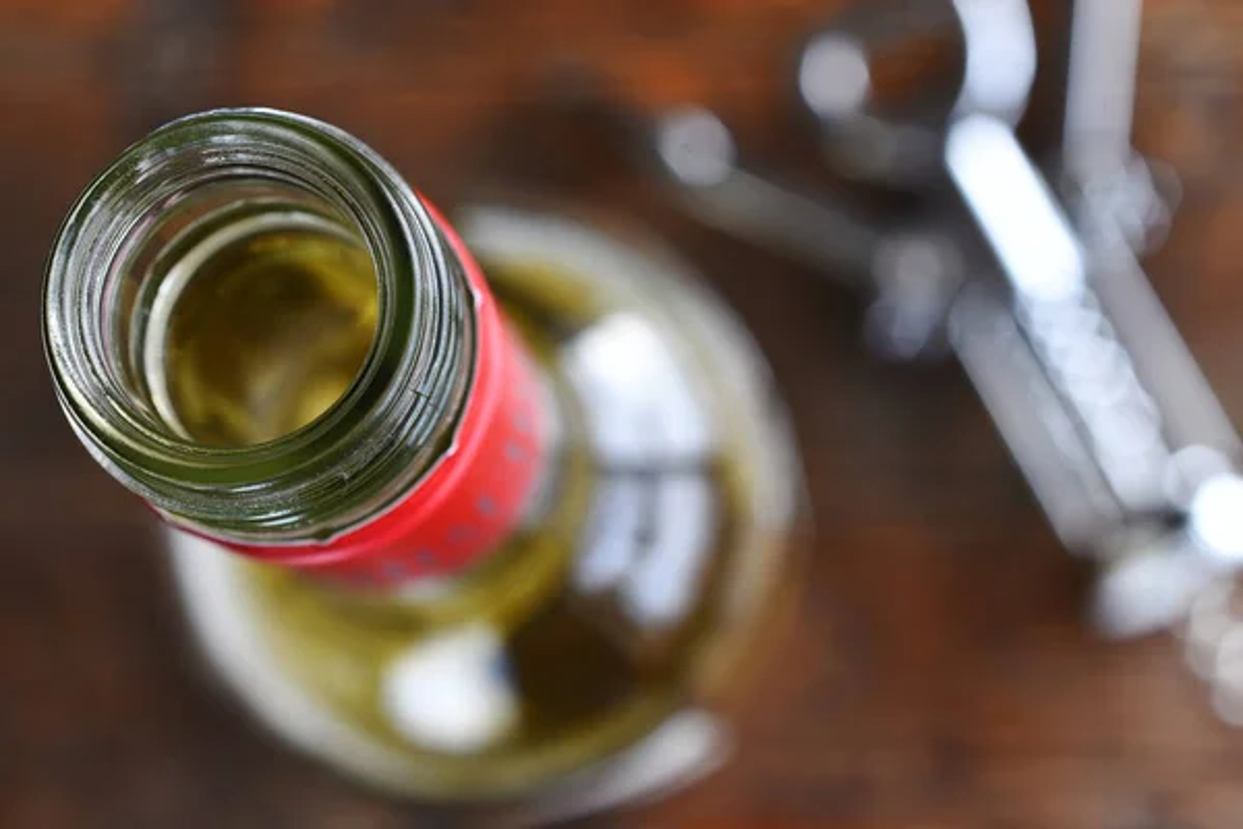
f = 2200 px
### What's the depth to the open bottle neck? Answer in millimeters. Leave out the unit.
146

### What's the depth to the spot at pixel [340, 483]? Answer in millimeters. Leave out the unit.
148

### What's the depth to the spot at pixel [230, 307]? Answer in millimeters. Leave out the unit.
165

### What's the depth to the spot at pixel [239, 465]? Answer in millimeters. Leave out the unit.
145

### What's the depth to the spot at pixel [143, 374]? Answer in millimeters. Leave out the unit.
158

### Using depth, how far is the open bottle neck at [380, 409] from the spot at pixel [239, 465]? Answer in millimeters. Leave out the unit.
10

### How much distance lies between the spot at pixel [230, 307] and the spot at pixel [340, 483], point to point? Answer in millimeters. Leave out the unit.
24

